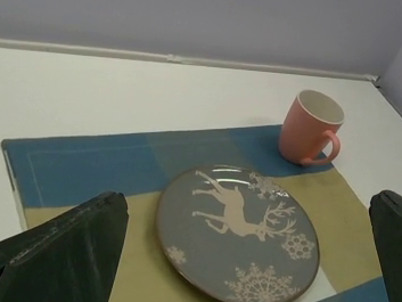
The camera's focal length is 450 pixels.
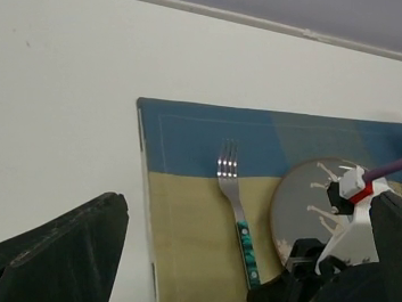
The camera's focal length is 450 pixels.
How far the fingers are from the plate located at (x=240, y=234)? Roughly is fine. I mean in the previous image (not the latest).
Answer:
~0.42 m.
